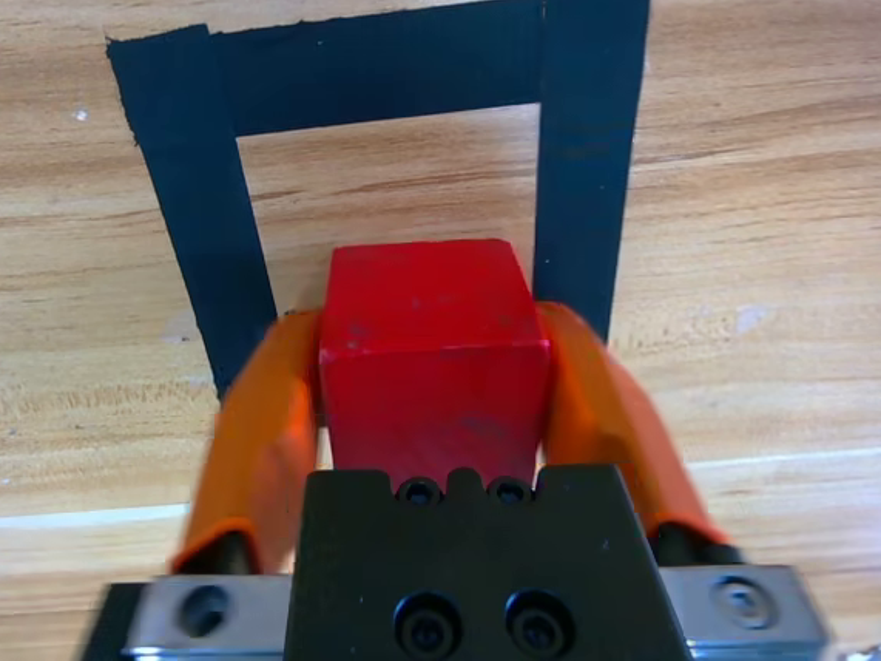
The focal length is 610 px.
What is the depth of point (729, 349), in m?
0.156
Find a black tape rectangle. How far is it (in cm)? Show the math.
Location: (457, 57)
Edges: (223, 84), (540, 48)
Size in pixels = sqrt((540 - 223)**2 + (84 - 48)**2) = 319 px
Actual size ~ 6.2 cm
Depth = focal length * actual size / size in pixels = 610 * 6.2 / 319 = 11.9 cm
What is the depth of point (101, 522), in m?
0.187
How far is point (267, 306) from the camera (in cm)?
14.6
